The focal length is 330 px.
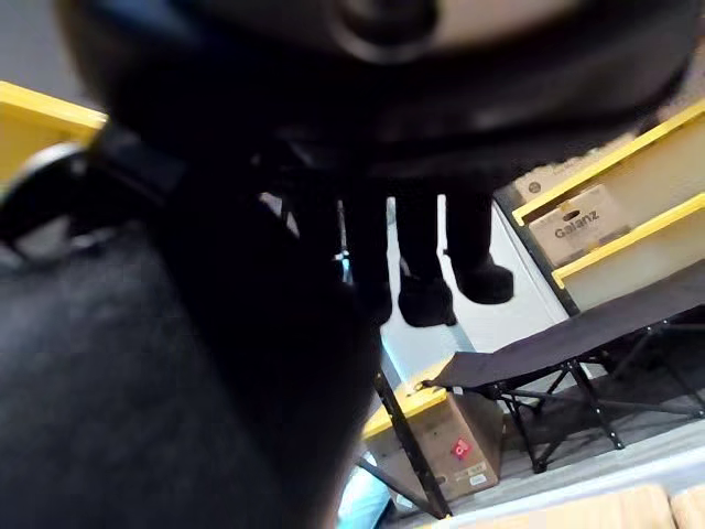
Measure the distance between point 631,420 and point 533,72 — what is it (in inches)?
70.47

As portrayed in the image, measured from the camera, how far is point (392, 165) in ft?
0.178

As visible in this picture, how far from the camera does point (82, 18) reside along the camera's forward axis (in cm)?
3.8

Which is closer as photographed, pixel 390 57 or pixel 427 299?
pixel 390 57

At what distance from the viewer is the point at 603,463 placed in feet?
3.976

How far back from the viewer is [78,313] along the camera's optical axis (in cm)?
4.6

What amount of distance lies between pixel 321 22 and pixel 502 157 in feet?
0.112

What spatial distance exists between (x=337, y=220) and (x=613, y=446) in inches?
64.52

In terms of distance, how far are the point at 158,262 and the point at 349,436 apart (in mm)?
45

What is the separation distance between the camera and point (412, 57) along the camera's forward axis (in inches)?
1.69

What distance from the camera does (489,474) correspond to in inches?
58.62

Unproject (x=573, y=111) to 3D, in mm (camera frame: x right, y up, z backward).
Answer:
(31, 24, -48)

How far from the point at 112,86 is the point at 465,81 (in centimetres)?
4.8

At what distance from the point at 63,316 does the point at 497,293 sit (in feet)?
0.378

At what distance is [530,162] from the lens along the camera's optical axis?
0.058 meters

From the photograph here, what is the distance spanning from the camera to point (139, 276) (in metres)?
0.051

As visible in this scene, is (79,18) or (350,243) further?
(350,243)

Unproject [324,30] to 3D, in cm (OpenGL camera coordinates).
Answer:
(-0.5, 3.0, -4.0)

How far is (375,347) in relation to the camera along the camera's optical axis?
7.3 centimetres

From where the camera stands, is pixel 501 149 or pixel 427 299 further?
pixel 427 299

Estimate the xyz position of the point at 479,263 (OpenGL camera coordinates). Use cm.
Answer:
(4.1, 0.3, -11.7)
